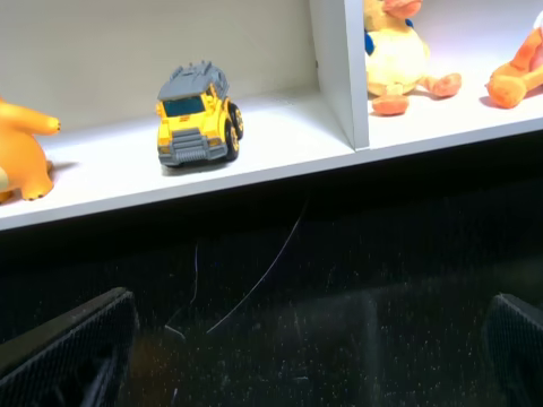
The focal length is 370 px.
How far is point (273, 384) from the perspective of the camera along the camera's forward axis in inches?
9.66

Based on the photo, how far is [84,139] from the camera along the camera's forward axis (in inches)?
17.16

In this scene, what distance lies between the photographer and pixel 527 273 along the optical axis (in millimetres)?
285

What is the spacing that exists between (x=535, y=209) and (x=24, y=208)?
1.537 feet

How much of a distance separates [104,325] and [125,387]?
21.6 centimetres

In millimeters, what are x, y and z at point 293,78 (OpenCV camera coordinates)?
(28, -156, 457)

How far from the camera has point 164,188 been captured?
1.005 ft

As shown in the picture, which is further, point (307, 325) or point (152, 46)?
point (152, 46)

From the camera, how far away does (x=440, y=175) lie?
1.386ft

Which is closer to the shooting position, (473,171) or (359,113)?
(359,113)

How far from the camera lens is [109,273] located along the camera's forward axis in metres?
0.38

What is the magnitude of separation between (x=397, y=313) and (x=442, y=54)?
0.30m

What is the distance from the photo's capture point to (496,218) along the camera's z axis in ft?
1.13

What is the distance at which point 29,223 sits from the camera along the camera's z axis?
31.7 cm

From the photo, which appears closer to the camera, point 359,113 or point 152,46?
point 359,113

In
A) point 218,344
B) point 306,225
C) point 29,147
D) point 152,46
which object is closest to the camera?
point 218,344

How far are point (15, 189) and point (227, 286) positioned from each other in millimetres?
209

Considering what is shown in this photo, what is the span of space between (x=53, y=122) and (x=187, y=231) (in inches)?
6.49

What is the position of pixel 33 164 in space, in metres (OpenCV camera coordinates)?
(-0.203, -0.033, 0.321)

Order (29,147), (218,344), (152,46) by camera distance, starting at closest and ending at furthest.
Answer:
(218,344) < (29,147) < (152,46)

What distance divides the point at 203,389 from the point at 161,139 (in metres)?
0.18

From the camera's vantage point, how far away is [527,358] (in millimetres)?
75

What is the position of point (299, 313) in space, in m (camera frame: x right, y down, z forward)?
(0.022, 0.088, 0.292)
